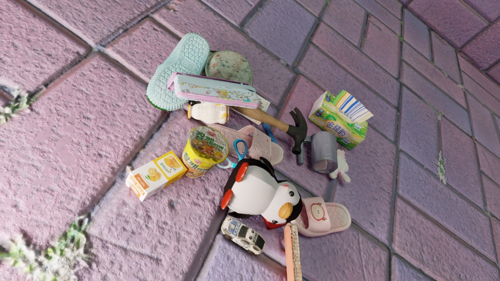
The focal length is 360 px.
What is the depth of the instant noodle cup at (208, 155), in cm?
83.3
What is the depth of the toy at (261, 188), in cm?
85.6
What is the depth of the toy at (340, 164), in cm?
113.1
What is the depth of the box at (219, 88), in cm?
89.4
